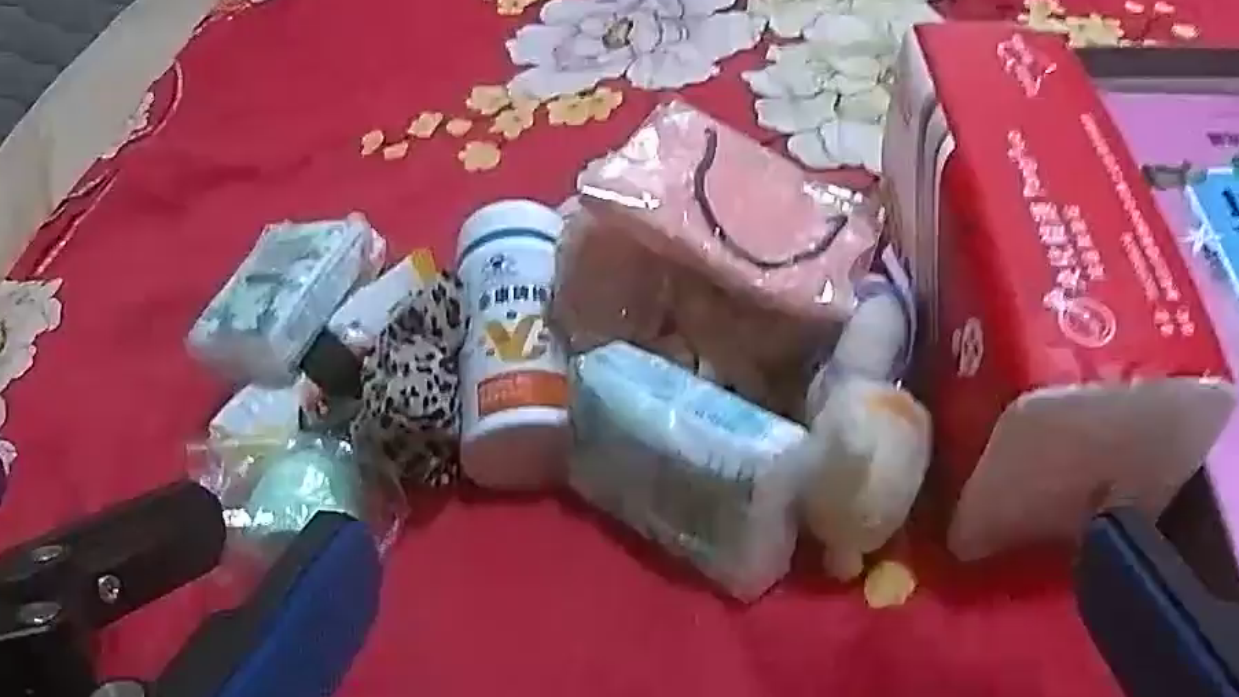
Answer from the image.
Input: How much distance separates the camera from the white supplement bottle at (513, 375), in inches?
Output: 10.9in.
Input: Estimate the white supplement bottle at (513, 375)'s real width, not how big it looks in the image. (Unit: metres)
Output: 0.035m.
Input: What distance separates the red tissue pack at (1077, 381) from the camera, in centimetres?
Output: 19.6cm.
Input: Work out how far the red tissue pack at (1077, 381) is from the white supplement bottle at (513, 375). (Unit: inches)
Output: 7.0in.
